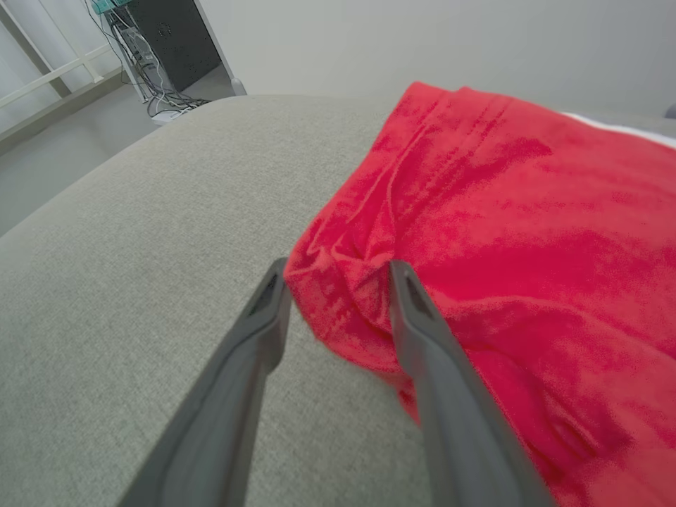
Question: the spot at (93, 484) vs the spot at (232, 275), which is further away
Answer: the spot at (232, 275)

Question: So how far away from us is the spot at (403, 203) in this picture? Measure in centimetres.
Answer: 12.6 cm

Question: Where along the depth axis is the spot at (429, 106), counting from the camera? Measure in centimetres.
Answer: 13.7 cm

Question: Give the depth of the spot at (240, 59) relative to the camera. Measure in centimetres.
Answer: 90.3 cm

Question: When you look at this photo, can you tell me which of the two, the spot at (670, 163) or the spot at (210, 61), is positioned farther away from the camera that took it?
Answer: the spot at (210, 61)

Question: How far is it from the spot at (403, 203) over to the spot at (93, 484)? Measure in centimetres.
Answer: 17.4 cm

